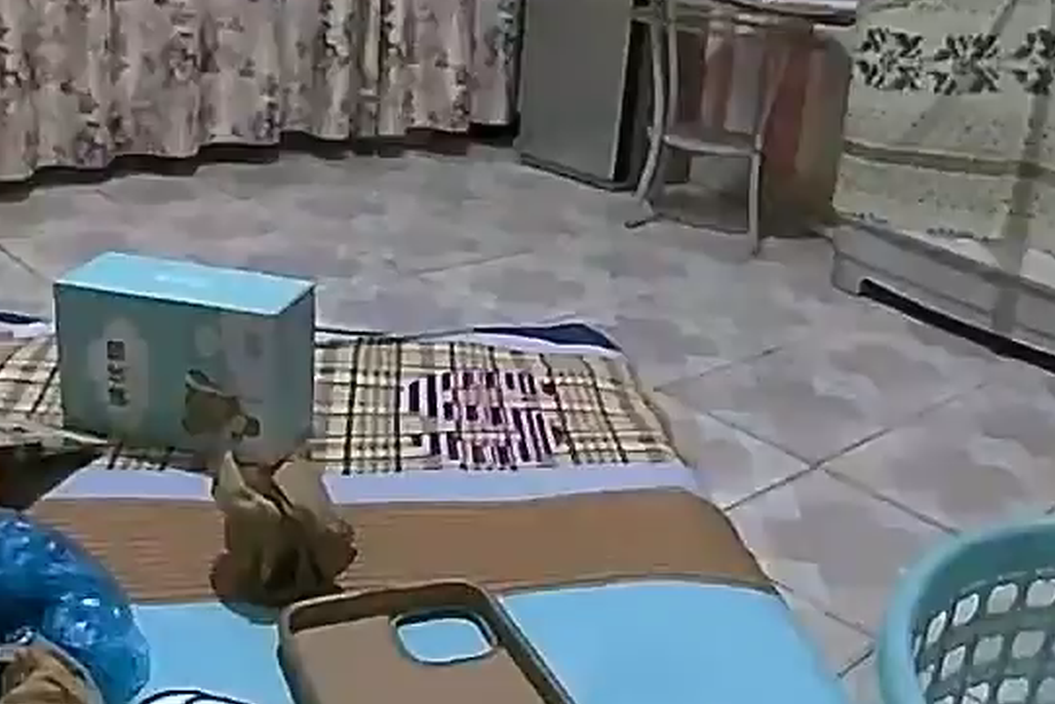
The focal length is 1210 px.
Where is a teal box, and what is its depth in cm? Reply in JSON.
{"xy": [188, 359], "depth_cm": 50.8}
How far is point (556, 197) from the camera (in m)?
2.901
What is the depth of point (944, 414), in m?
1.807
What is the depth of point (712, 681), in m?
0.383
